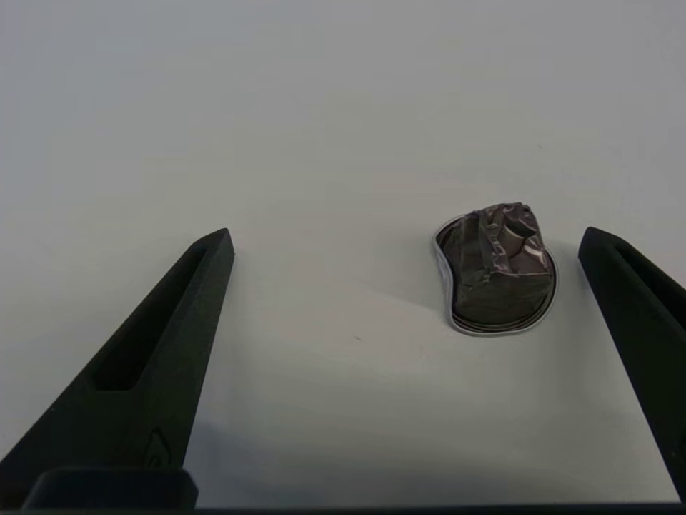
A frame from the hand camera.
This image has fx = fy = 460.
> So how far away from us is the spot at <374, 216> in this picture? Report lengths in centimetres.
14.2cm
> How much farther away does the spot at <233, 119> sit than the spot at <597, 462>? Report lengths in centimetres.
4.2cm
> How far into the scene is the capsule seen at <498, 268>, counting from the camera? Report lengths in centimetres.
10.3cm
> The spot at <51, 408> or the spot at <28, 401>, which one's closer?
the spot at <51, 408>
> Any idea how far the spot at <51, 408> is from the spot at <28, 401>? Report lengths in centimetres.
7.1cm
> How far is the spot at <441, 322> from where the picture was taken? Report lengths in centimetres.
12.9cm
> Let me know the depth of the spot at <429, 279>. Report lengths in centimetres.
13.4cm
